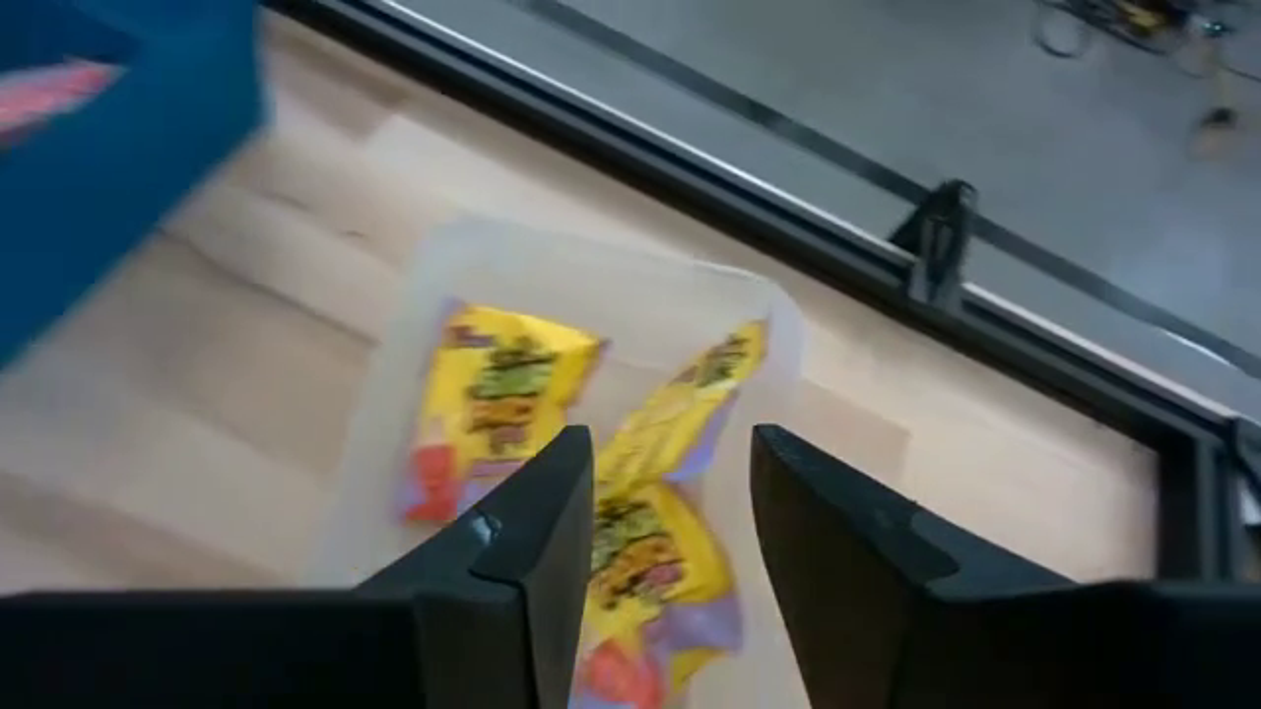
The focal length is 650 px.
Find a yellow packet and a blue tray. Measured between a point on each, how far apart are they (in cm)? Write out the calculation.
Yellow packet: pixel (659, 450), depth ≈ 20.1 cm
Blue tray: pixel (99, 174), depth ≈ 21.8 cm
Offset across the image ≈ 21.2 cm
Depth offset = 21.8 - 20.1 = 1.7 cm
Distance = √(offset across the image² + depth offset²) = √(21.2² + 1.7²) = 21.3 cm
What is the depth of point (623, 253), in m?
0.294
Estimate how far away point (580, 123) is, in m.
0.301
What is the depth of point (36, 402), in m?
0.222
